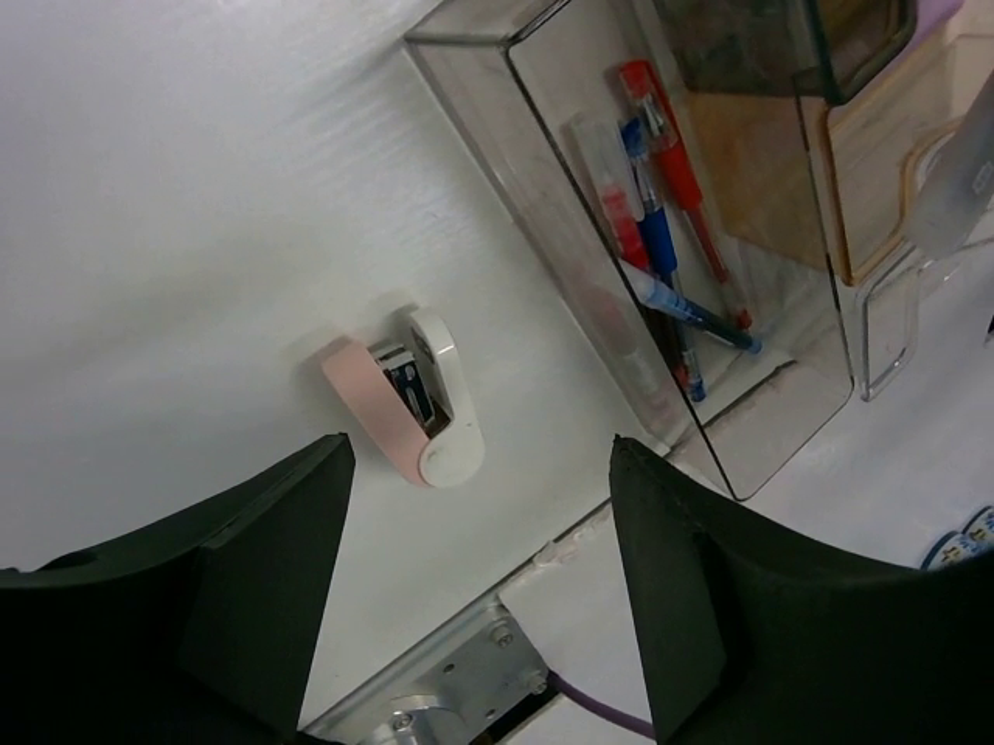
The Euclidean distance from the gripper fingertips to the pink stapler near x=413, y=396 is 6.5 cm.
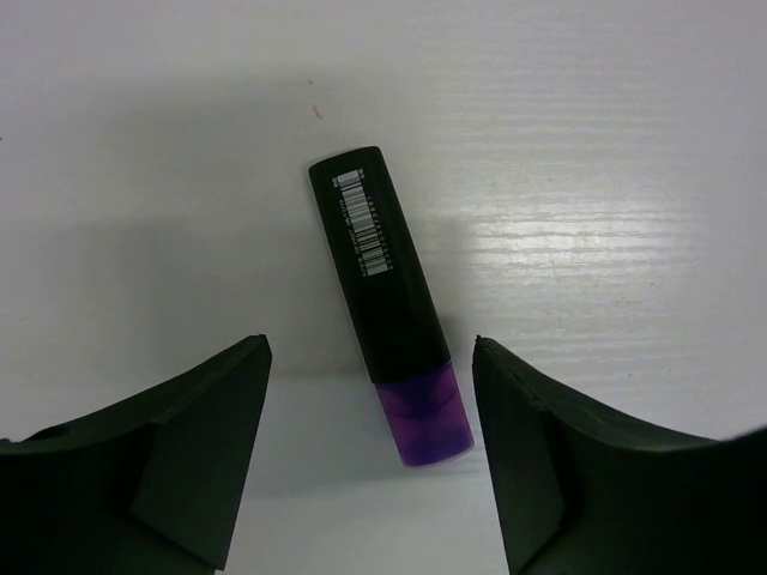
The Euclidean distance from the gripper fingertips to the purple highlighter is 1.5 cm.
